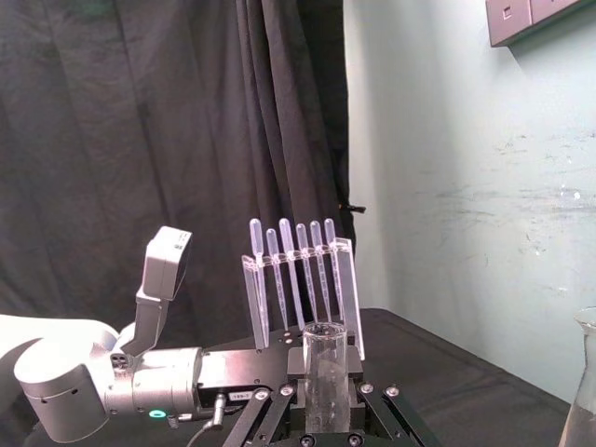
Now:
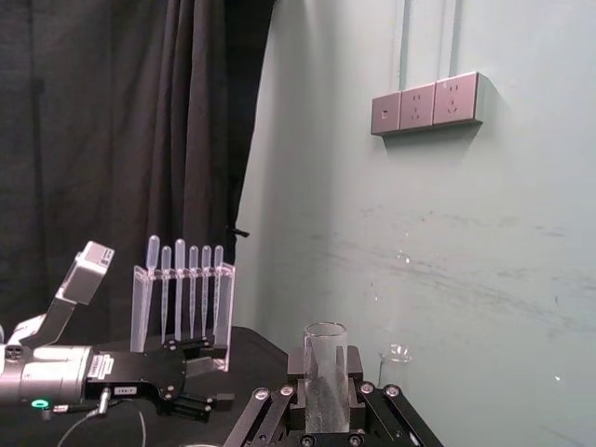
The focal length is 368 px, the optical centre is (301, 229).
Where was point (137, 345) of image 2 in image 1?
[262, 340]
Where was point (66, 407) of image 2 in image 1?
[189, 415]
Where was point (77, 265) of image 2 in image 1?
[147, 255]
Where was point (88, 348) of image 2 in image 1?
[196, 350]
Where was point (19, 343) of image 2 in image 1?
[121, 350]
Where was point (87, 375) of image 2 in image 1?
[197, 381]
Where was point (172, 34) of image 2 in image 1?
[244, 17]
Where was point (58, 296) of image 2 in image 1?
[140, 295]
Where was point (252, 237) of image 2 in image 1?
[370, 211]
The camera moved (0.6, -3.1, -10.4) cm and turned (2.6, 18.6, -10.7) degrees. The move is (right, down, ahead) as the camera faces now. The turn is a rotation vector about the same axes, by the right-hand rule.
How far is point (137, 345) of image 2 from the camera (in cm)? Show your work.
In image 1: (262, 340)
Lens distortion: small
Corrected for the turn = (262, 340) rotated by (-2.6, -18.6, 10.7) degrees = (106, 349)
Disparity in x = 106 - 137 = -31 px
Pixels from centre = 106 - 301 = -195 px
Depth = (focal length × move right - pixels from centre × move ahead) / disparity = (368 × 0.6 - (-195) × (-10.4)) / (-31) = (220.8 - 2028) / (-31) = -1807.2 / (-31) = 58.3 cm
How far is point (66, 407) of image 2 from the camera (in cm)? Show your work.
In image 1: (189, 415)
Lens distortion: small
Corrected for the turn = (189, 415) rotated by (-2.6, -18.6, 10.7) degrees = (-12, 434)
Disparity in x = -12 - 66 = -78 px
Pixels from centre = -12 - 301 = -313 px
Depth = (focal length × move right - pixels from centre × move ahead) / disparity = (368 × 0.6 - (-313) × (-10.4)) / (-78) = (220.8 - 3255.2) / (-78) = -3034.4 / (-78) = 38.9 cm
